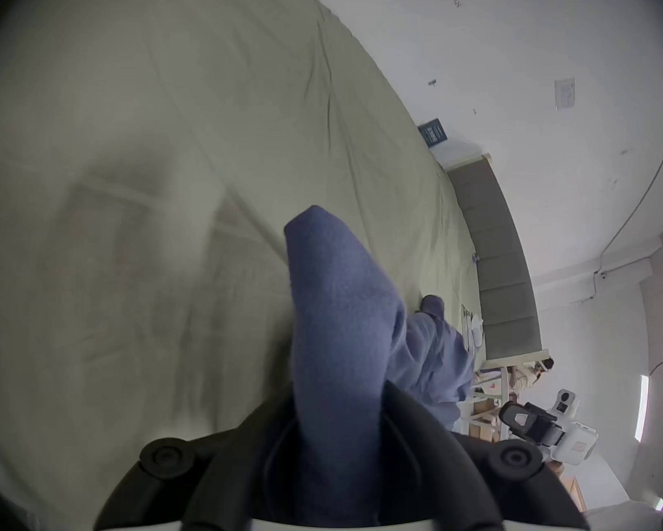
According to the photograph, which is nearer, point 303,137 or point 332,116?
point 303,137

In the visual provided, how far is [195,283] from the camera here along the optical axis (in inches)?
4.71

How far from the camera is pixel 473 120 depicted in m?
0.976

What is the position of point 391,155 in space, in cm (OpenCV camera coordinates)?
(12.3, -22.9, 43.5)

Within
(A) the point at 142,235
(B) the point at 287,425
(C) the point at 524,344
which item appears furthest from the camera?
(C) the point at 524,344

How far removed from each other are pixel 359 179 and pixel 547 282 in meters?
2.329

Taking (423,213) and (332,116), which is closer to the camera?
(332,116)

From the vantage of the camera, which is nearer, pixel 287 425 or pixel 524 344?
pixel 287 425

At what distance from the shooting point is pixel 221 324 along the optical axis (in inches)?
4.94

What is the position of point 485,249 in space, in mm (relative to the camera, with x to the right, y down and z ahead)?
(798, -83, 1032)

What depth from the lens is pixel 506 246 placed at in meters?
0.959

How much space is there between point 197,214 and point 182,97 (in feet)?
0.350

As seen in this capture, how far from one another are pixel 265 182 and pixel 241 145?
0.126 ft

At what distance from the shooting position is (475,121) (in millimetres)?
979

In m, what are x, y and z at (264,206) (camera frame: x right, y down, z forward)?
(-0.052, -0.045, 0.171)

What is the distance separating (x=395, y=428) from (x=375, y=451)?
0.043 feet

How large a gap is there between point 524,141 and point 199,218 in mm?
1769

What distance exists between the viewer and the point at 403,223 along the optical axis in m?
0.380

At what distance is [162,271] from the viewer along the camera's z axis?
106mm

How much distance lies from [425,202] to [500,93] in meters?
1.023

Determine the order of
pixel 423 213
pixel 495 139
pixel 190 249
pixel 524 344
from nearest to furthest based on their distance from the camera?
pixel 190 249, pixel 423 213, pixel 524 344, pixel 495 139

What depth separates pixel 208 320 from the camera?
120 mm

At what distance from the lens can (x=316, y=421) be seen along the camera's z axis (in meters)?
0.068
